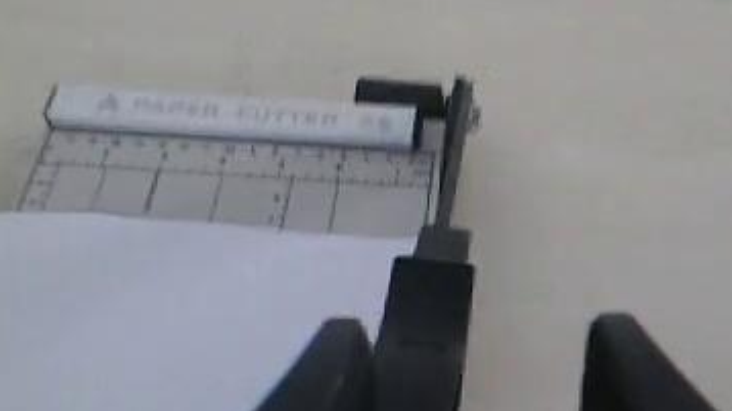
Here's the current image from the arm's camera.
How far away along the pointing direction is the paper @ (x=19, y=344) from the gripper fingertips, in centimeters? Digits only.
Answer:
23.1
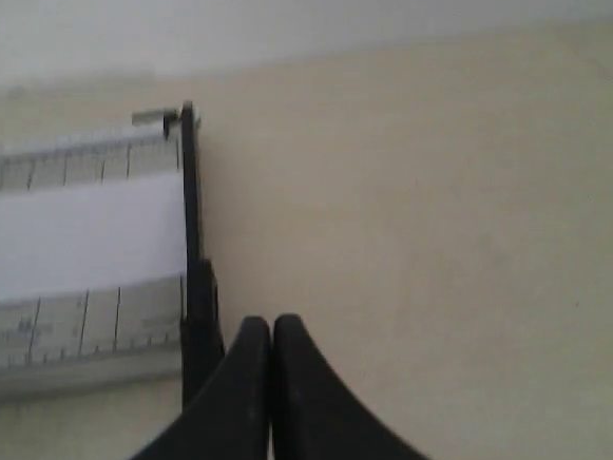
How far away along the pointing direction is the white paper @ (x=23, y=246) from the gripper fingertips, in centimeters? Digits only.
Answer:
24.6
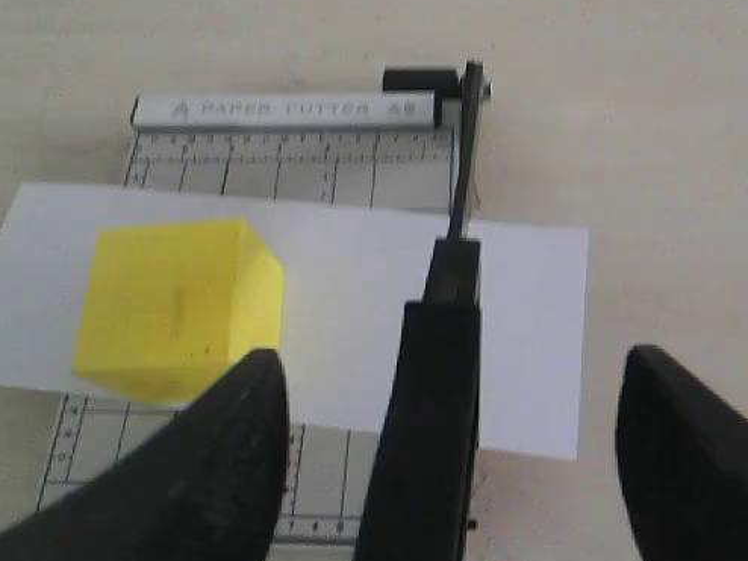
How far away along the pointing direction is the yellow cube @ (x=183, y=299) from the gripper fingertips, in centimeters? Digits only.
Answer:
15.8
